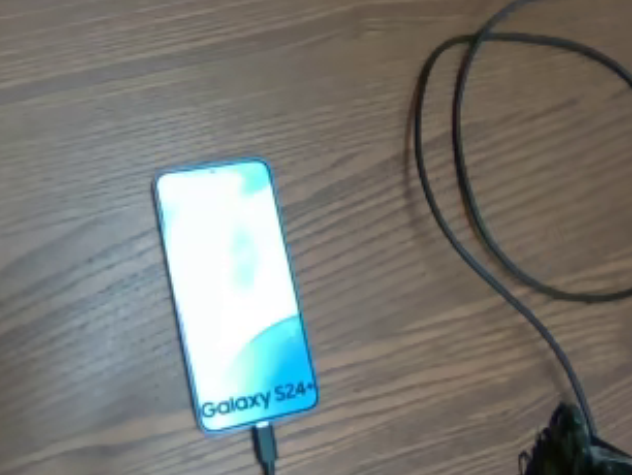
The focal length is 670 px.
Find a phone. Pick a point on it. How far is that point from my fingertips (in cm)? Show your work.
Where the fingertips would meet: pixel (216, 457), depth ≈ 9.5 cm
Phone: pixel (236, 294), depth ≈ 40.7 cm
Forward = object depth - fingertip depth = 40.7 - 9.5 = 31.2 cm
Right of the fingertips ≈ 0.9 cm
Down from the fingertips ≈ 1.1 cm
Total distance = sqrt(forward^2 + right^2 + down^2) = sqrt(31.2^2 + 0.9^2 + 1.1^2) = 31.2 cm
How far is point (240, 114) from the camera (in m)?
0.440
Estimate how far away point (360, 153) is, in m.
0.454
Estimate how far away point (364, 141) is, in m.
0.456
